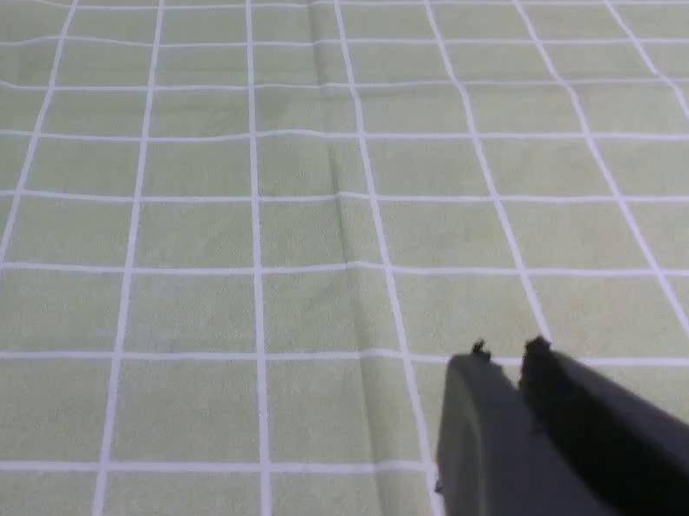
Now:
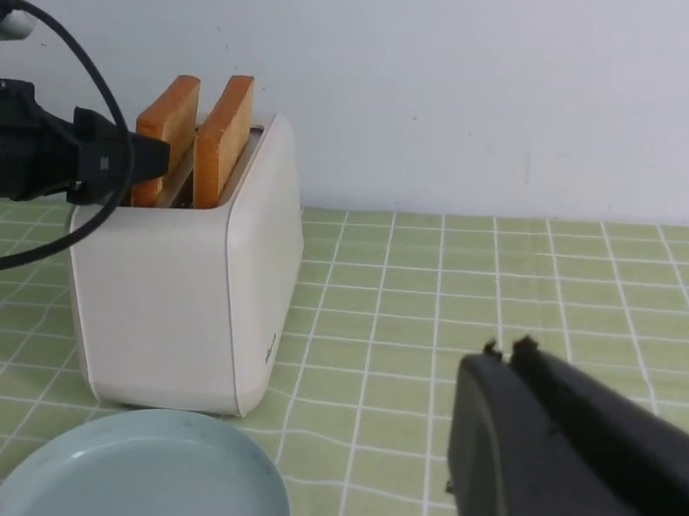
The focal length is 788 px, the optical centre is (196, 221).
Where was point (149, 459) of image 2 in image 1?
out of view
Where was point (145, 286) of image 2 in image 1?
out of view
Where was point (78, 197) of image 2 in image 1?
moved
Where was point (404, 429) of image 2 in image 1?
out of view
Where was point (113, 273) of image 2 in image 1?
out of view
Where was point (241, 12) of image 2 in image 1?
out of view
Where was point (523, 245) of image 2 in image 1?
out of view
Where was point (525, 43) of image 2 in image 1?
out of view
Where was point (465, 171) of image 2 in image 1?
out of view
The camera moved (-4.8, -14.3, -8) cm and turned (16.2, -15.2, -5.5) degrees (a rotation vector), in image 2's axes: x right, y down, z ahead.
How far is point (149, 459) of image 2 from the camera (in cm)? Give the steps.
In image 1: out of view, so can't triangulate
Depth ≈ 53.6 cm
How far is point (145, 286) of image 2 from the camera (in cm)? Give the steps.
In image 1: out of view, so can't triangulate
Depth ≈ 50.6 cm
